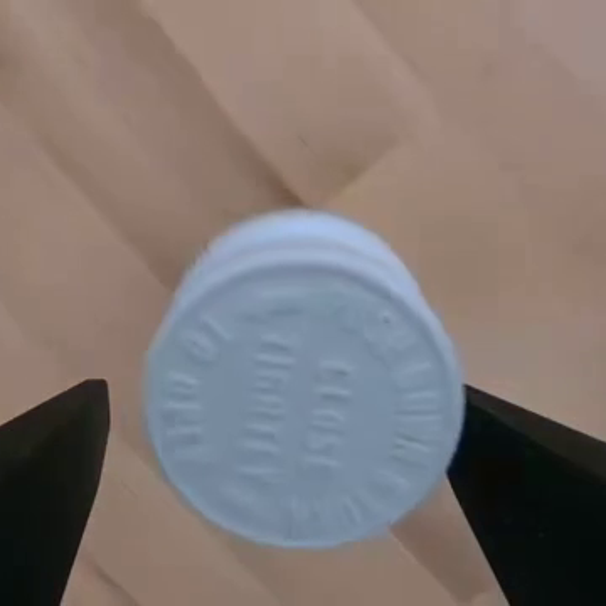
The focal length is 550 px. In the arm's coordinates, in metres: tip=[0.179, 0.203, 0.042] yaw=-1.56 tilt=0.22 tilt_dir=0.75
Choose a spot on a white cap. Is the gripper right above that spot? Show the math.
White cap: pixel (305, 393)
Going straight down, the gripper lands at: (277, 399)
Error right in the image ≈ 0.005 m
Error up in the image ≈ 0.012 m
Image right, in the arm's axes = (cos(yaw), sin(yaw)) = (cos(-1.56), sin(-1.56)) = (0.011, -1.000)
Image up, in the arm's axes = (-sin(yaw), cos(yaw)) = (1.000, 0.011)
Move = error right × image right + error up × image up = 0.005 × (0.011, -1.000) + 0.012 × (1.000, 0.011) = (0.012, -0.005) m
Target = tip + move = (0.179, 0.203) + (0.012, -0.005) = (0.191, 0.198) m
Length of the move = √(0.012² + (-0.005)²) = 0.013 m
Lined up (within 0.02 m)? 0.013 < 0.02, so yes
